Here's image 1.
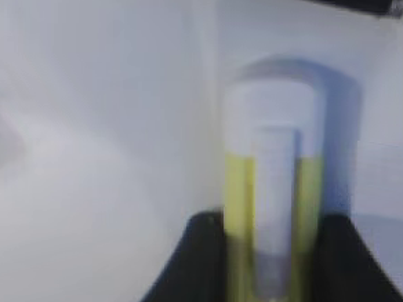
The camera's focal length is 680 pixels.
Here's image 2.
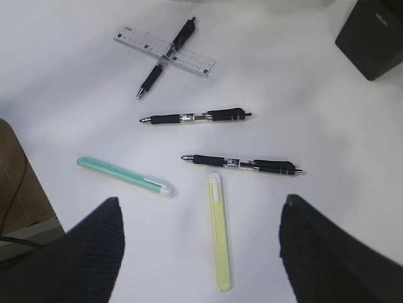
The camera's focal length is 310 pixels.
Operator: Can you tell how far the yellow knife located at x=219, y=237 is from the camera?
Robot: 0.353 meters.
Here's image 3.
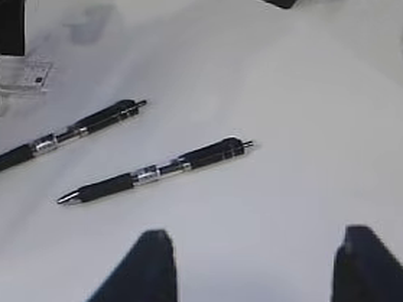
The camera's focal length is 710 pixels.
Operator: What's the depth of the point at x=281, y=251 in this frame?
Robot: 0.488 meters.
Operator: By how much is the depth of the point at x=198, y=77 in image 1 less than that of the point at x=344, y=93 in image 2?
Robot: 0.295 meters.
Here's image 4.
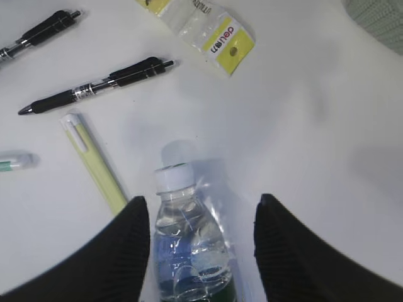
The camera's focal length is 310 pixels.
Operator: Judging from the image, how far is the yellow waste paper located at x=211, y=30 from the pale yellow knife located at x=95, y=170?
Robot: 0.157 meters.
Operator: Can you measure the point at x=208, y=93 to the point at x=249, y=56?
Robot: 0.047 meters.
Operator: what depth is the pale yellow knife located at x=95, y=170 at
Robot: 0.275 meters.
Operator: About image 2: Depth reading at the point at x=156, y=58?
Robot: 0.442 meters.
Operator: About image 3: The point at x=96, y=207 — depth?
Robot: 0.520 meters.
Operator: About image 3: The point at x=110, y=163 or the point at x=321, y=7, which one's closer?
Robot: The point at x=110, y=163.
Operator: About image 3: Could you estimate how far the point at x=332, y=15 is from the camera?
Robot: 0.618 meters.
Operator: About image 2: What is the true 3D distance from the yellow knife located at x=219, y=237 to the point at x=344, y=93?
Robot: 0.243 meters.
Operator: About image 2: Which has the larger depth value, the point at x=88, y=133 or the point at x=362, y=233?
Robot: The point at x=88, y=133.
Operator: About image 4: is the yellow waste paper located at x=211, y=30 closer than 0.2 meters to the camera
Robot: No.
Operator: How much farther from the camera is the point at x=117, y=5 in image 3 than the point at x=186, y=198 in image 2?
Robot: 0.264 meters.
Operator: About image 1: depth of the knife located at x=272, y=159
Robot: 0.101 meters.
